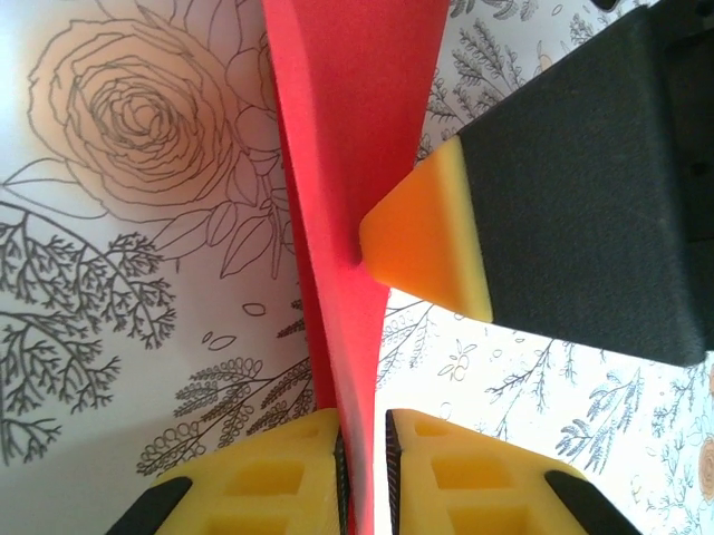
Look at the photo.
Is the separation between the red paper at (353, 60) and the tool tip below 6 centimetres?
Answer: No
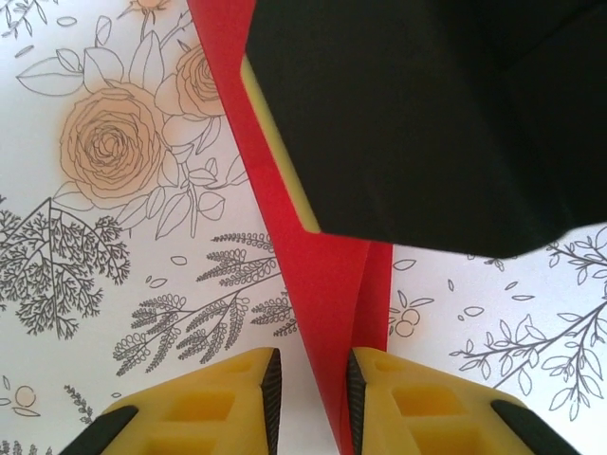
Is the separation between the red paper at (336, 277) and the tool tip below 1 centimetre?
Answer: No
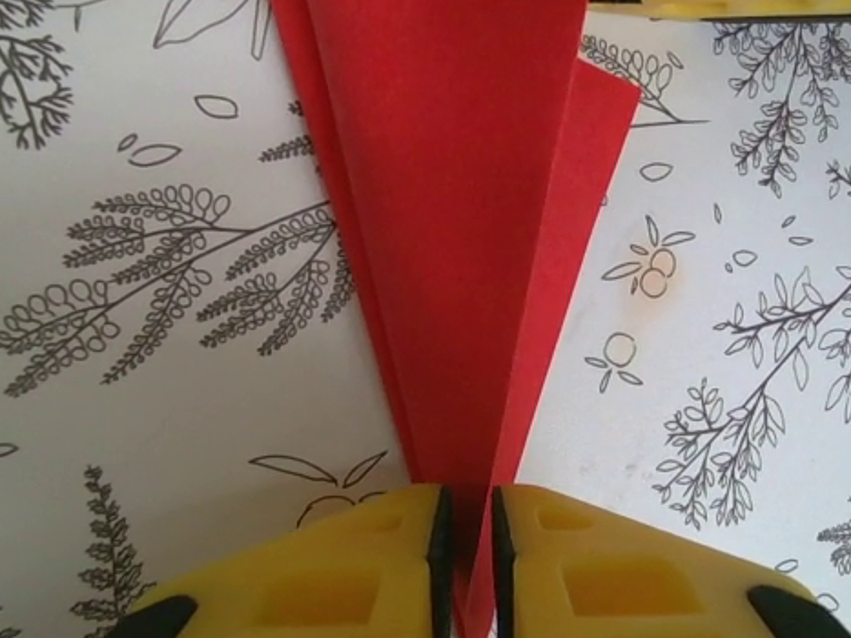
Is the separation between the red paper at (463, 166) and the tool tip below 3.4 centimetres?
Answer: No
